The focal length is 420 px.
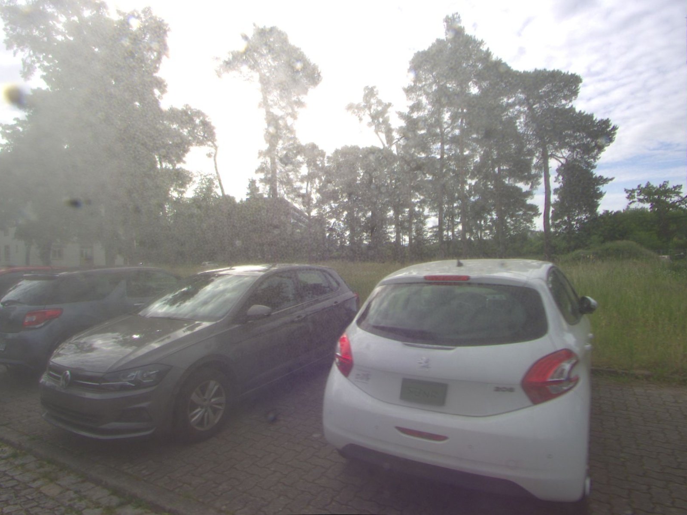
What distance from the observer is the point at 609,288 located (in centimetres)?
981

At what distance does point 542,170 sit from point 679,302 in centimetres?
3531

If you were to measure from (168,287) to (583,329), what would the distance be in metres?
4.31

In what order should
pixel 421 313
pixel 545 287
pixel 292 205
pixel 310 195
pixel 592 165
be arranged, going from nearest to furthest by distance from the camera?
pixel 545 287 < pixel 421 313 < pixel 592 165 < pixel 310 195 < pixel 292 205

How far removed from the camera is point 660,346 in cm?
573

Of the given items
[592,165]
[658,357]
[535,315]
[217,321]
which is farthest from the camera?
[592,165]

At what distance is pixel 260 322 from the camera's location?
4.35 metres

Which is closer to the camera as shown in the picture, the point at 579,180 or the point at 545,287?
the point at 545,287

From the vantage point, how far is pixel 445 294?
2805 millimetres

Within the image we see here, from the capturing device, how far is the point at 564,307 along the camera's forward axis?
2.75 meters

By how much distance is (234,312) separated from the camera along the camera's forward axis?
4128mm

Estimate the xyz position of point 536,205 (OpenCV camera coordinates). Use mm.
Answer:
(22253, -5775, 49488)

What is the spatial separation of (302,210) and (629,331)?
56.8m

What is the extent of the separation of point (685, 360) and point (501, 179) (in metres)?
41.1

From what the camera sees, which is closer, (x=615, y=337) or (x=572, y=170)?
(x=615, y=337)

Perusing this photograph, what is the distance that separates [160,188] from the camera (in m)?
32.7

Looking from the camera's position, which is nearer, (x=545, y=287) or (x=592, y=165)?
(x=545, y=287)

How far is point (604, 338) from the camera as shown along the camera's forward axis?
5.94 metres

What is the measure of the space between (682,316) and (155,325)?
26.0ft

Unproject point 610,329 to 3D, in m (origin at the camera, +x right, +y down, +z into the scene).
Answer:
(4.21, 1.09, 6.73)

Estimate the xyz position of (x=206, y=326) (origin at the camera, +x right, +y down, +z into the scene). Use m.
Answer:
(-1.28, 0.61, 3.86)

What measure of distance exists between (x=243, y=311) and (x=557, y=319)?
9.27 feet

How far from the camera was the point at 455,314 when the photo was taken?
2.77m
